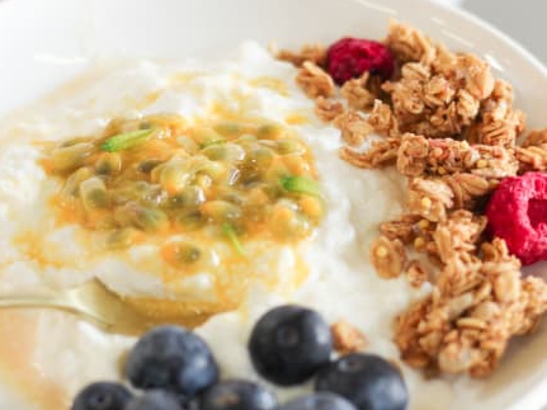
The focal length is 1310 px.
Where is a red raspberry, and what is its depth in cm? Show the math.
Position in the image: (358, 60)
Edges: (326, 59), (394, 60)
Apparent span = sqrt((394 - 326)^2 + (60 - 59)^2) = 68 px
Physical span: about 1.6 cm
Distance = focal length * physical span / apparent span = 1310 * 1.6 / 68 = 30.8 cm
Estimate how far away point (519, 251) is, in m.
0.266
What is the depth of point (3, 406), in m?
0.252
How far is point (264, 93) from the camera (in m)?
0.309
